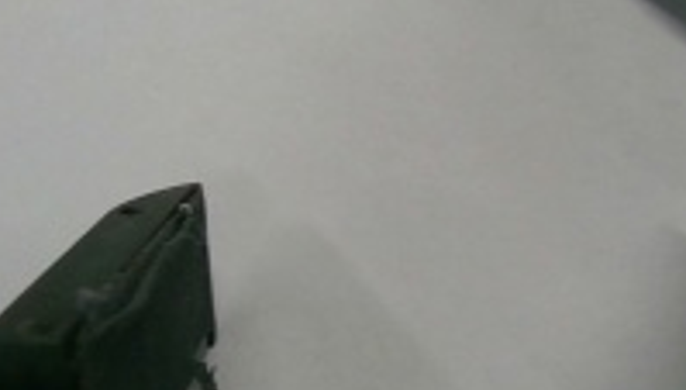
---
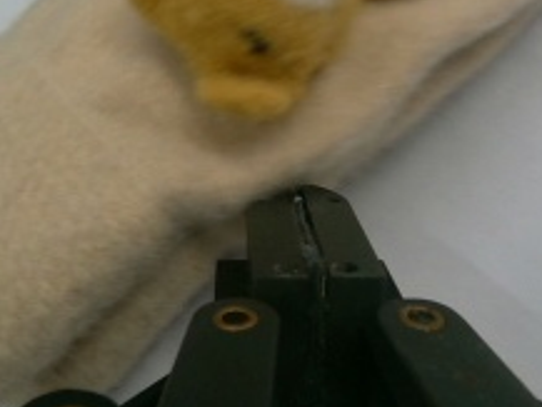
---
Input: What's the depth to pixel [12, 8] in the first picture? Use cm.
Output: 14.5
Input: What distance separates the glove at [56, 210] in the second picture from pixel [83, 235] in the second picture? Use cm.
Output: 0.9
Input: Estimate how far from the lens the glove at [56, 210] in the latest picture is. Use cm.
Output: 11.4
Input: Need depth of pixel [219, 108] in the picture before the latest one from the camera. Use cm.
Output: 13.0
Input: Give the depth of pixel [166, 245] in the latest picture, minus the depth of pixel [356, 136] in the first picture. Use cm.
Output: -2.5
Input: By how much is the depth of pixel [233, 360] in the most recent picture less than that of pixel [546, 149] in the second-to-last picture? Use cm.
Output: 6.0
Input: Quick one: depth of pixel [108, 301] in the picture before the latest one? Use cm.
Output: 6.8
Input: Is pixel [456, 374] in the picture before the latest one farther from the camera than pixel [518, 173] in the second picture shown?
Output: no
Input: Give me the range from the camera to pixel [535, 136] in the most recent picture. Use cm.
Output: 14.0
